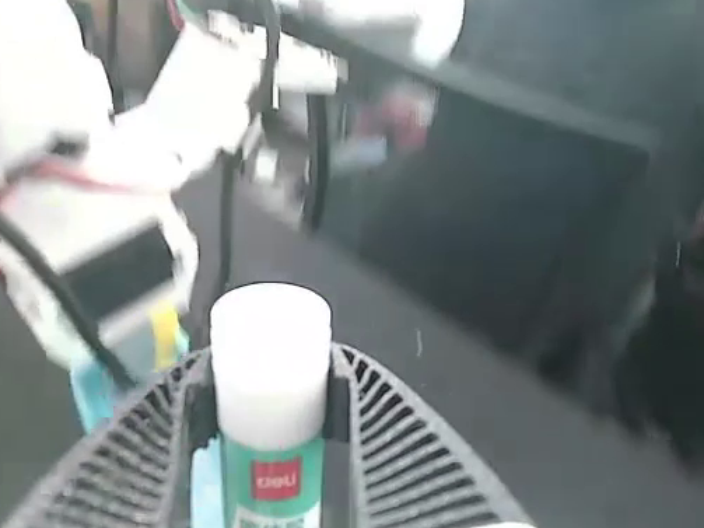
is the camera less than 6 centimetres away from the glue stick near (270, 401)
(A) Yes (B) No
B
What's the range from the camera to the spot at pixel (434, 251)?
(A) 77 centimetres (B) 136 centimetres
A
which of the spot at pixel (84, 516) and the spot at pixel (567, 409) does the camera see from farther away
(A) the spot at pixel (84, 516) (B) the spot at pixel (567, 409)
B
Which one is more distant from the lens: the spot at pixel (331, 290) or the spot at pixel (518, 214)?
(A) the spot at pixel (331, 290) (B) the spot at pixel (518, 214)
B
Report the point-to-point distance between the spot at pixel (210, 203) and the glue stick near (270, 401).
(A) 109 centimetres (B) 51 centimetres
B
